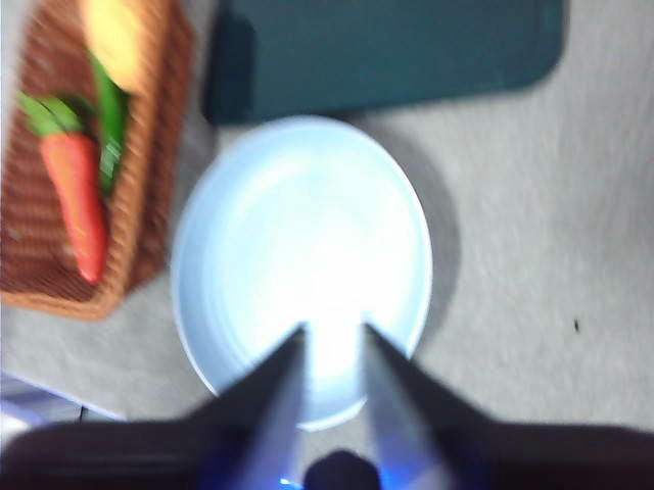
Which object lies further away from the lens, the carrot at [75, 199] or the blue plate at [308, 246]?
Answer:
The carrot.
What's the depth of point [440, 370] in this frame (centimetres)? Round it.
Answer:
~27 cm.
Range to point [144, 329] (centimetres)? Round it.
Answer:
~39 cm.
If you measured straight from point [440, 370] to the carrot at [75, 199] with a ruler, what would you get (centimetres)? Round it.
Answer:
~32 cm.
Need depth of point [344, 124] from the camera. [centimetres] Round it.
Answer:
~31 cm.
How far does the camera sit from point [186, 257] (centimetres)? Round it.
Answer:
~33 cm.
What's the straight distance from point [376, 71] over to the blue plate at [308, 246] (centimetres)? Round it.
Answer:
~12 cm.
